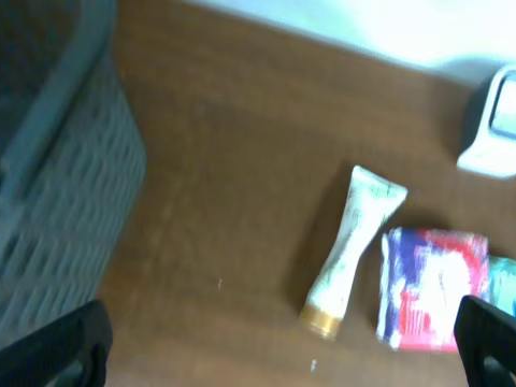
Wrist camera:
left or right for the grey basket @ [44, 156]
Left
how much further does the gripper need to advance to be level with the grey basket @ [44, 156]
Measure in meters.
0.104m
